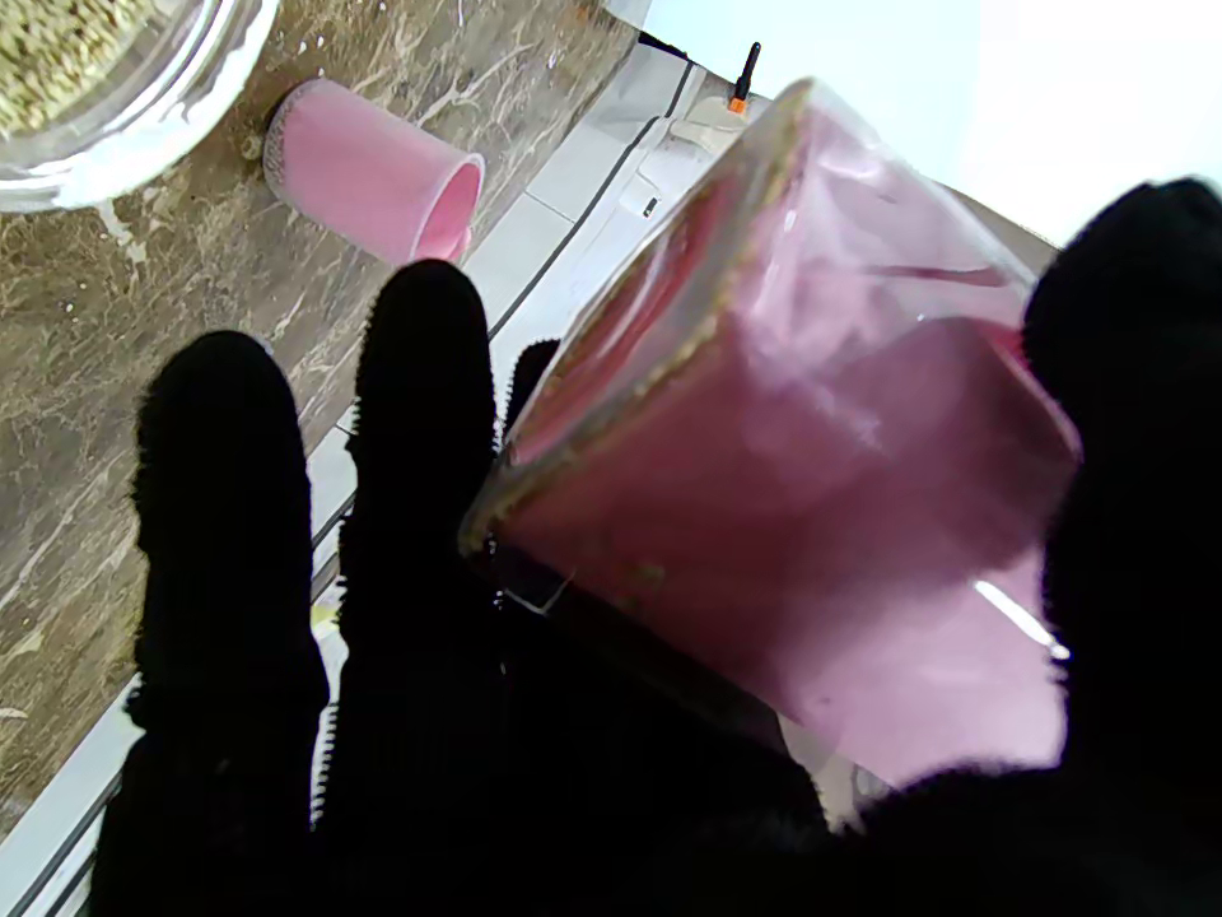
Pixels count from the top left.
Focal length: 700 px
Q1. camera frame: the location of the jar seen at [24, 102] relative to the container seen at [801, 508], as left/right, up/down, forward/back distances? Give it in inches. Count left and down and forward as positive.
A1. +6.8, -4.0, +4.6

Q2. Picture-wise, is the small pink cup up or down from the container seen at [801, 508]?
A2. up

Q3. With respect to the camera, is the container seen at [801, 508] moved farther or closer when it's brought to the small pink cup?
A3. farther

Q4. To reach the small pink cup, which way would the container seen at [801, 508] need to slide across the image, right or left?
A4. left

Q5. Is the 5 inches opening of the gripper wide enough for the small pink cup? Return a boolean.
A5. True

